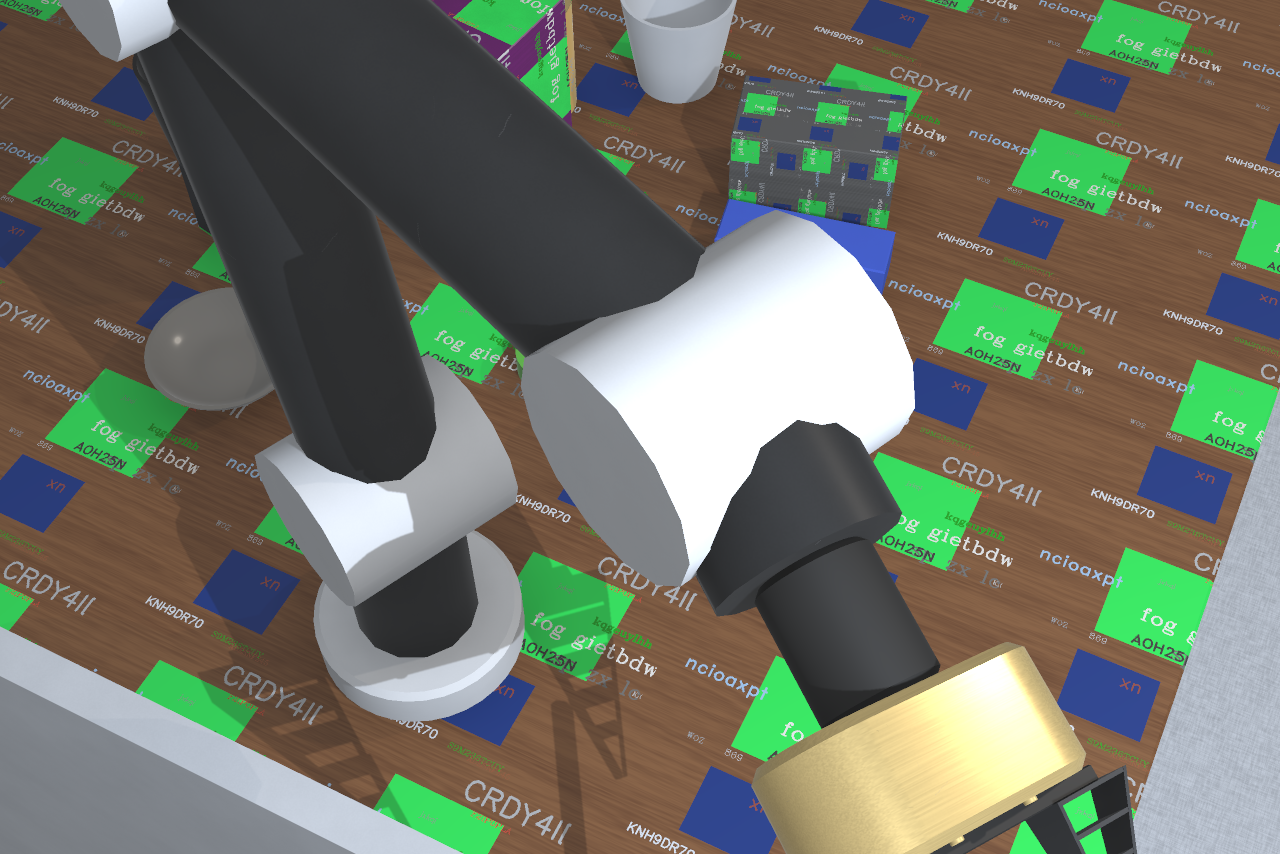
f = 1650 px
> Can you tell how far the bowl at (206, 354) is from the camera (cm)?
116.2
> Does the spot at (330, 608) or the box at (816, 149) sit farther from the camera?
box at (816, 149)
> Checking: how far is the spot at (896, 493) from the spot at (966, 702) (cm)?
55.7
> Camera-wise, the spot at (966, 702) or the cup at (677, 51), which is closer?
spot at (966, 702)
